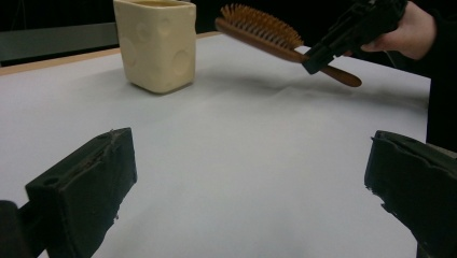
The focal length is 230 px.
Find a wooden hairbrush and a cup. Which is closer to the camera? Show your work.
Wooden hairbrush: pixel (245, 24), depth ~ 31.9 cm
Cup: pixel (154, 22), depth ~ 26.7 cm
Comparison: 26.7 < 31.9
Closer to the camera: cup
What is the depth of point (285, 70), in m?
0.459
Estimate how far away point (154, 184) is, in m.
0.195
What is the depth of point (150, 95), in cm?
32.3
